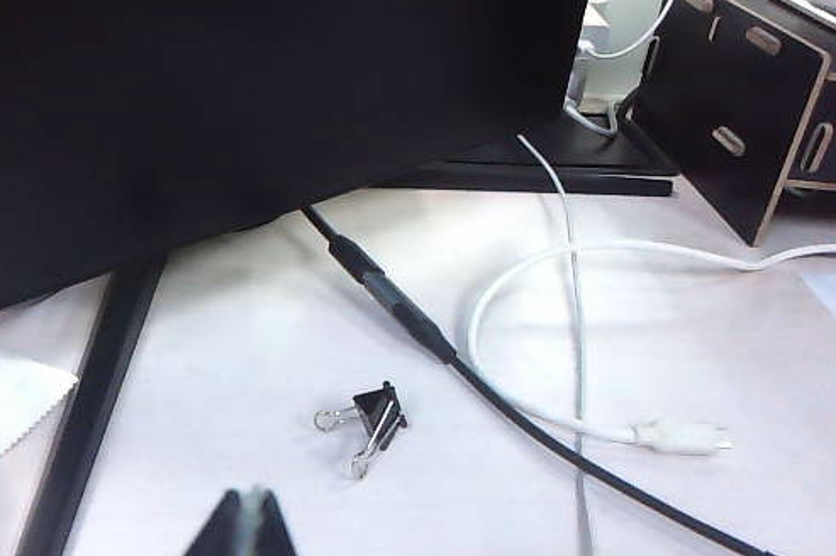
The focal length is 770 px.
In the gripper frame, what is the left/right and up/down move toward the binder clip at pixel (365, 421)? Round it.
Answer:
1 in to the right, then 6 in down
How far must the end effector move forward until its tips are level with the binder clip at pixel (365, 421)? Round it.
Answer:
Approx. 6 in
